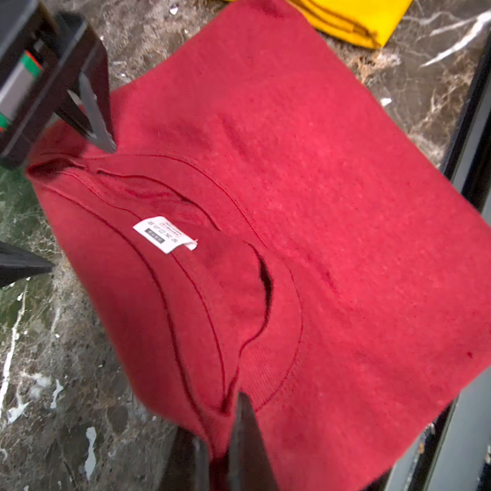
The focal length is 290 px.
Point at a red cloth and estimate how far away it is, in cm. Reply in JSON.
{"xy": [349, 294], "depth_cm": 16.7}
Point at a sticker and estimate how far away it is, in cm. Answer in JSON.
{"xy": [157, 229], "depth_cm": 16.6}
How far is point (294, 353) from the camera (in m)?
0.148
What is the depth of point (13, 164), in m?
0.131
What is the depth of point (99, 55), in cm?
15.2
